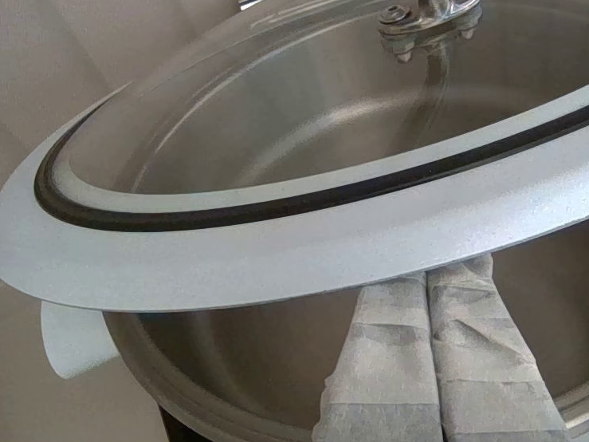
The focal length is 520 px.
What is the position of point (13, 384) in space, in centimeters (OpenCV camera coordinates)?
(-19.2, 11.4, 38.6)

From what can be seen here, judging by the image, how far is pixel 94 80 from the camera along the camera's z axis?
0.42m

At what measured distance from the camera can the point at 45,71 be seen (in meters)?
0.41

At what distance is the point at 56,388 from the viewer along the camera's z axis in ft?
1.21

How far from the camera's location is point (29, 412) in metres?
0.36

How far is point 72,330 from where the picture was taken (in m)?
0.26

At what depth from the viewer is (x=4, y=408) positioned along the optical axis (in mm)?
374

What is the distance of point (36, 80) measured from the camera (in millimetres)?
413

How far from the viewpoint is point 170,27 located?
422mm

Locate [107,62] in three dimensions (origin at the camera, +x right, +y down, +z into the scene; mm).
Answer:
(-137, -117, 421)

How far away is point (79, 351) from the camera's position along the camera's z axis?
0.26m
